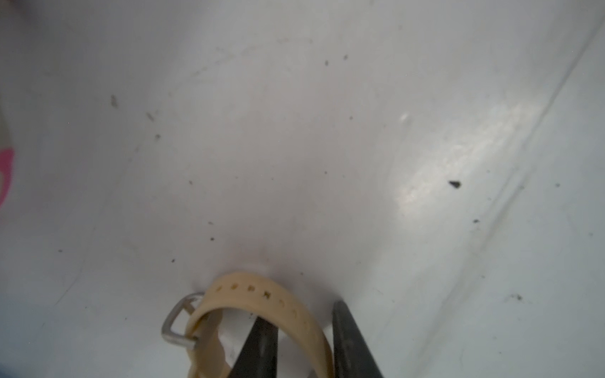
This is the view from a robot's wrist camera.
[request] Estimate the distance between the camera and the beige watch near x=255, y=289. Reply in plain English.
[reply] 8.5 centimeters.
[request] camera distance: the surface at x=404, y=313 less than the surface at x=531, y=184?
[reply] No
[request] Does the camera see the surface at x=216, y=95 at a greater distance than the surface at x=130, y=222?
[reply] No
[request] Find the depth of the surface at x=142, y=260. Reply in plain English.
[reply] 9.3 centimeters.
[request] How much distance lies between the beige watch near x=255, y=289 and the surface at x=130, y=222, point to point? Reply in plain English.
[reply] Close to 4.8 centimeters.
